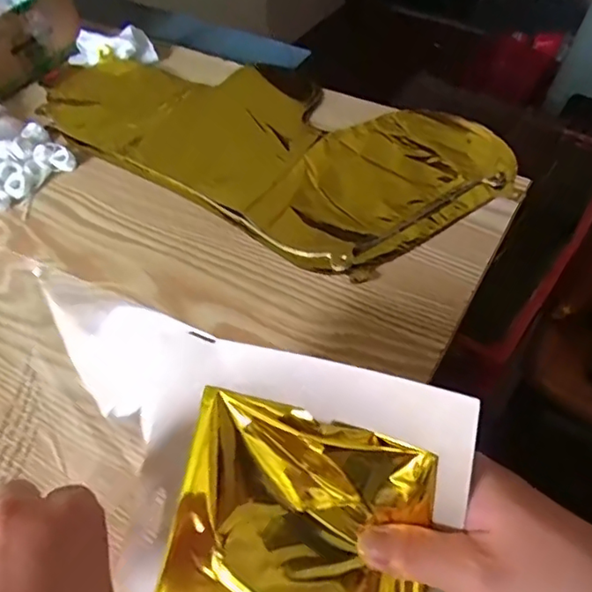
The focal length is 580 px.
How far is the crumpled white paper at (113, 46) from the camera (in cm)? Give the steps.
Edge pixels: (68, 59), (158, 56)
Physical size ≈ 9.4 cm
Size in pixels = √((158 - 68)² + (59 - 56)²) = 90 px
Depth = focal length · physical size / size in pixels = 580 · 9.4 / 90 = 60.6 cm
